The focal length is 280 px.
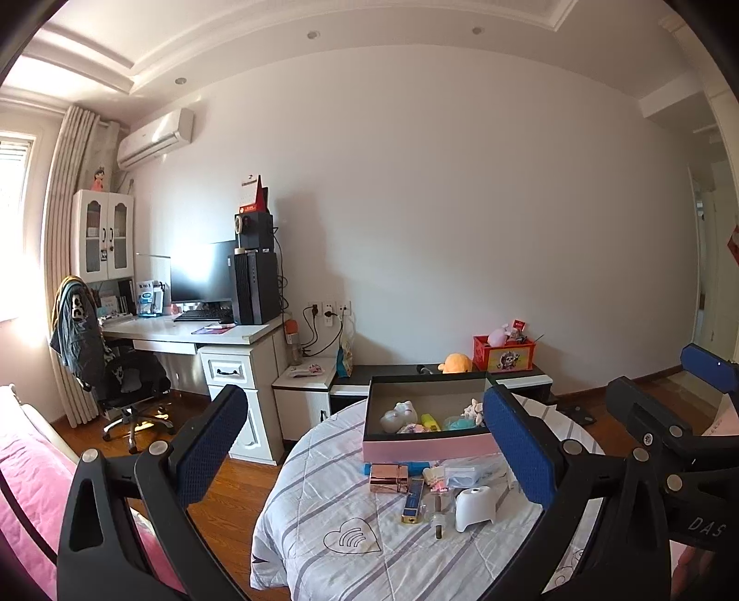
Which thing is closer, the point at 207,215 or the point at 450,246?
the point at 450,246

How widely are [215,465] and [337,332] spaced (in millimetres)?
1586

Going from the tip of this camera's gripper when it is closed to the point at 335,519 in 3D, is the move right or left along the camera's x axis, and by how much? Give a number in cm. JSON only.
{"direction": "left", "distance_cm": 3.5}

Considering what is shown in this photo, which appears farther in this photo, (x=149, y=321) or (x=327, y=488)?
(x=149, y=321)

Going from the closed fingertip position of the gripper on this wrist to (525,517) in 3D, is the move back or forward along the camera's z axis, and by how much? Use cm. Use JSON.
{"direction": "forward", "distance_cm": 11.4}

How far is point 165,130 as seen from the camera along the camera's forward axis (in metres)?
1.440

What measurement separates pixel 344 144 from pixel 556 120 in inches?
60.09

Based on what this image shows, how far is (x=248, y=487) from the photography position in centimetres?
109.2

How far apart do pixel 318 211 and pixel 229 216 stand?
23.99 inches

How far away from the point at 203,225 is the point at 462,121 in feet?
5.993

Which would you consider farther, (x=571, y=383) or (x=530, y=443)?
(x=571, y=383)

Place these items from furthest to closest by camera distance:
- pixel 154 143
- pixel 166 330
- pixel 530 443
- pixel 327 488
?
pixel 154 143 > pixel 166 330 > pixel 327 488 > pixel 530 443

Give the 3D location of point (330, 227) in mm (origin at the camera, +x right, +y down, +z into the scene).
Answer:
(-188, -442, 1596)

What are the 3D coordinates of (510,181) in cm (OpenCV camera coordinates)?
(90.2, -74.8, 145.6)

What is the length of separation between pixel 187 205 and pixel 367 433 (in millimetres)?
1991

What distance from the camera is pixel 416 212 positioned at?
5.054 ft

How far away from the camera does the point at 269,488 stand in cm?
110.8

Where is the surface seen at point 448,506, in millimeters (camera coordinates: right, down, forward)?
(113, 267, 294)

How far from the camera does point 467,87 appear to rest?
1.387 meters

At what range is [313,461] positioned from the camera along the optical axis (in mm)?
416

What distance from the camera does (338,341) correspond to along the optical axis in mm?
1652

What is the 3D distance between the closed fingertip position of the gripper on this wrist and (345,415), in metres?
0.485

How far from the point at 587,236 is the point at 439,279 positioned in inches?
44.39

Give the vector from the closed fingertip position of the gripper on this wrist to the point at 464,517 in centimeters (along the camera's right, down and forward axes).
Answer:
(12.4, 22.4, 12.7)

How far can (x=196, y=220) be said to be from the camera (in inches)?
66.05

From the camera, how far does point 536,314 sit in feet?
5.060

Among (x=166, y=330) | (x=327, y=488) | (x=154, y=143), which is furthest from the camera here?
(x=154, y=143)
